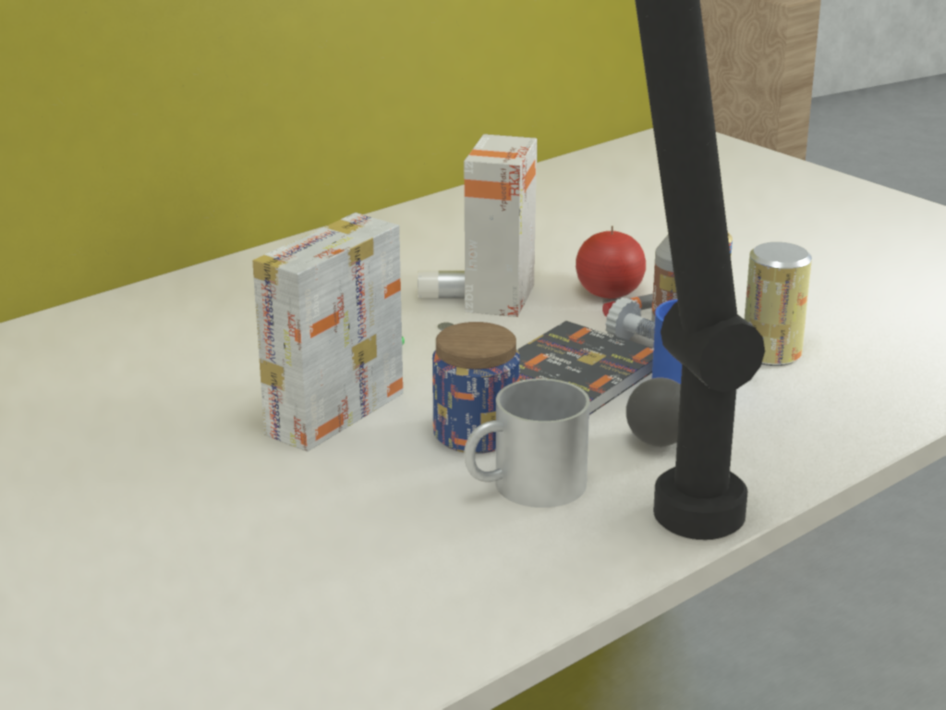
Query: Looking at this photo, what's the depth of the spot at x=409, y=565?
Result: 1.38 meters
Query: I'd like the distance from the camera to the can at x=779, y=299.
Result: 1.68 meters
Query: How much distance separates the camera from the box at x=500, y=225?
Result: 1.78 meters
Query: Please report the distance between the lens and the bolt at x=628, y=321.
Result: 1.75 meters
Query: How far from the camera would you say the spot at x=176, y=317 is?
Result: 1.83 meters
